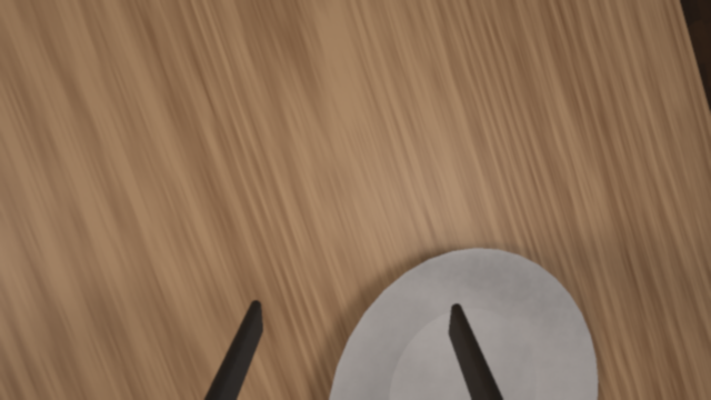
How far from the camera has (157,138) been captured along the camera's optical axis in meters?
0.228

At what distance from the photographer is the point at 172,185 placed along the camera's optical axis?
230 mm

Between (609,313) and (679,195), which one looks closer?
(609,313)

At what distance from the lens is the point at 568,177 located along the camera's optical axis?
316 millimetres

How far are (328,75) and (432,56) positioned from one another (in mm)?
88

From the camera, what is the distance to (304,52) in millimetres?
256

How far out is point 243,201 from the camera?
0.792 ft

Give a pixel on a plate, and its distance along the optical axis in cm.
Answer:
(503, 321), 28.9 cm

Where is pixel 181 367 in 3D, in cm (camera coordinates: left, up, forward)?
(11.1, -10.7, 22.8)

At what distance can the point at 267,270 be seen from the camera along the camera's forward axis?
24.4 centimetres

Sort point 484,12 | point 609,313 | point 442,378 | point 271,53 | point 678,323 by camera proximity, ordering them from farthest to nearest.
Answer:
1. point 678,323
2. point 609,313
3. point 484,12
4. point 442,378
5. point 271,53

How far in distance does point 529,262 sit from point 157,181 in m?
0.276

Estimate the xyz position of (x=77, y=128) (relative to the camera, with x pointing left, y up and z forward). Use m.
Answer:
(0.169, 0.044, 0.217)

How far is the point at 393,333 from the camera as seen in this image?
0.842 ft

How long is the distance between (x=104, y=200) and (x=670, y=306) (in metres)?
0.487

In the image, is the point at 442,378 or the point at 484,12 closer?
the point at 442,378

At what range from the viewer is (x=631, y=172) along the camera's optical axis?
1.103 feet

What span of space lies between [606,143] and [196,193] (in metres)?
0.352
